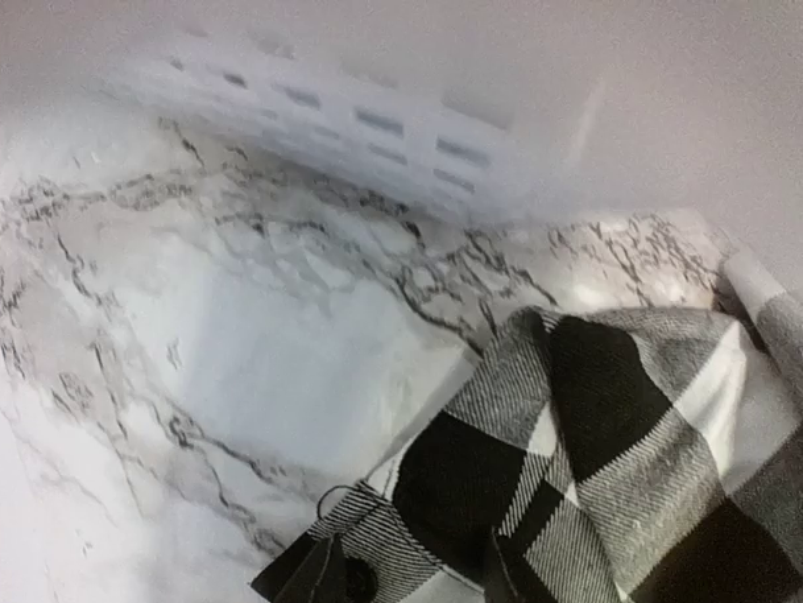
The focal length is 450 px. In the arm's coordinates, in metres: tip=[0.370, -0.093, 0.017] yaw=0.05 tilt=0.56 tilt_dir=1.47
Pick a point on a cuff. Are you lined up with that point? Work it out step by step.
Cuff: pixel (416, 488)
Where the gripper would land: (413, 552)
Gap right in the picture: about 0.000 m
Gap up in the picture: about 0.016 m
Picture right, in the arm's axes = (cos(yaw), sin(yaw)) = (cos(0.05), sin(0.05)) = (0.999, 0.050)
Picture up, in the arm's axes = (-sin(yaw), cos(yaw)) = (-0.050, 0.999)
Move = gap right * picture right + gap up * picture up = 0.000 * (0.999, 0.050) + 0.016 * (-0.050, 0.999) = (-0.001, 0.016) m
New position = tip + move = (0.370, -0.093) + (-0.001, 0.016) = (0.369, -0.077) m
Distance to move = sqrt((-0.001)^2 + 0.016^2) = 0.016 m
Lined up (within 0.02 m)? 0.016 < 0.02, so yes
